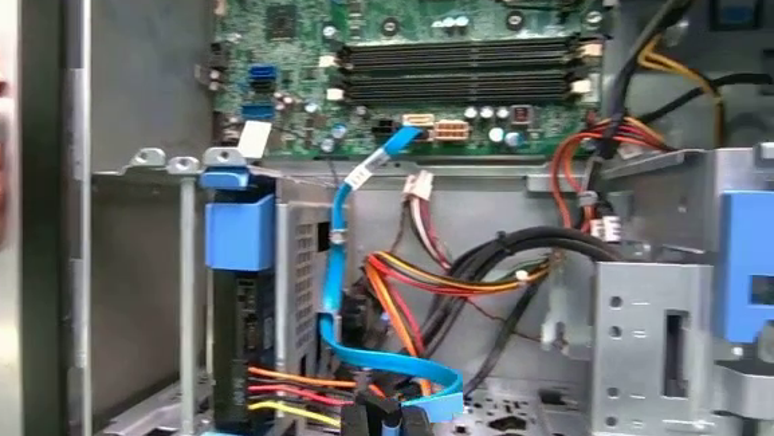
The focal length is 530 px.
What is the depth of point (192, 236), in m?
0.217
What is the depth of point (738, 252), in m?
0.159
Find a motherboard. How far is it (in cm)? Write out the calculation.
Pixel: (444, 16)
Endpoints: (217, 27), (600, 27)
Size in pixels = 600 − 217 = 383 px
Actual size ≈ 24.3 cm
Distance from the camera = focal length × actual size / size in pixels = 530 × 24.3 / 383 = 33.6 cm
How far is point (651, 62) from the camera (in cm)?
27.0
